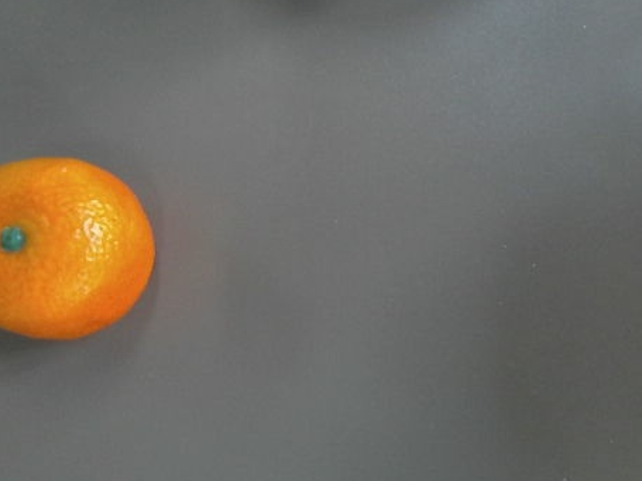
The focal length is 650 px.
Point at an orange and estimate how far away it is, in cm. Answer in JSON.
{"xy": [52, 234], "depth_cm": 23.3}
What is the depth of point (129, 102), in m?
0.301
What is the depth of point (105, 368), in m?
0.280
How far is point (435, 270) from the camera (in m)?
0.281
